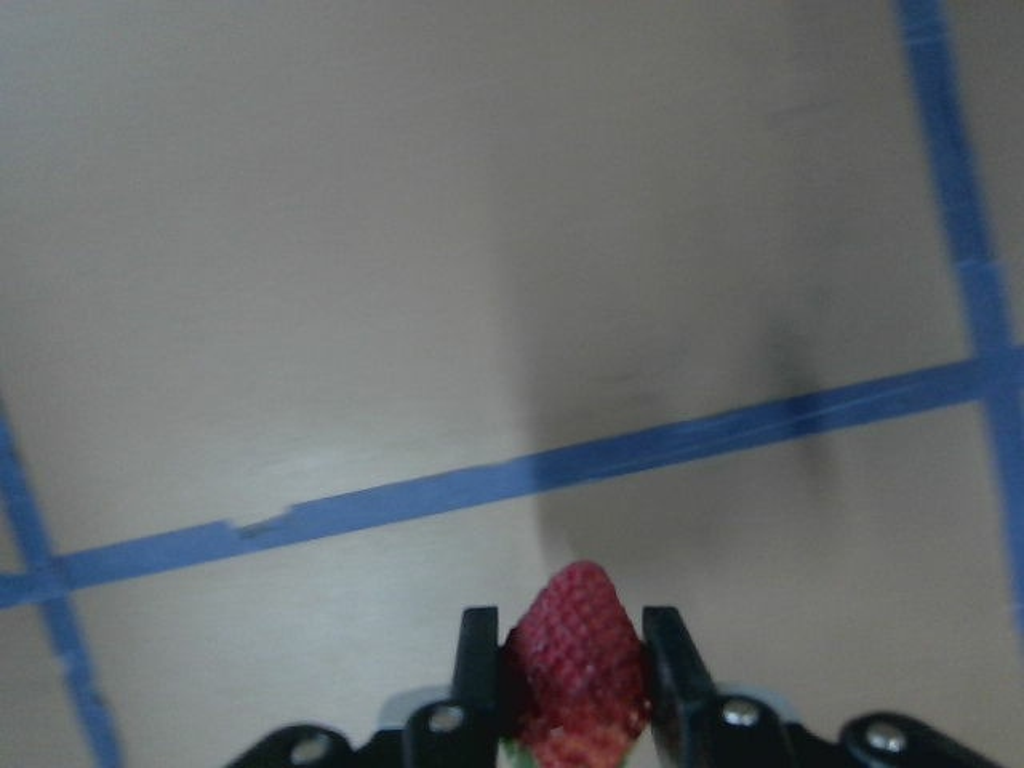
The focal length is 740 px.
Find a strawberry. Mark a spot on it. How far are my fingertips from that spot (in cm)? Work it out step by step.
Where the fingertips would meet: at (570, 654), depth ≈ 16.0 cm
Strawberry: at (573, 652), depth ≈ 13.4 cm
Ahead = object depth - fingertip depth = 13.4 - 16.0 = -2.6 cm
Right of the fingertips ≈ -0.2 cm
Down from the fingertips ≈ -1.0 cm
Distance = sqrt(ahead^2 + right^2 + down^2) = sqrt((-2.6)^2 + (-0.2)^2 + (-1.0)^2) = 2.8 cm
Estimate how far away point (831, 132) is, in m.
0.166
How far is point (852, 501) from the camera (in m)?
0.178
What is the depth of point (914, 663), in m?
0.182
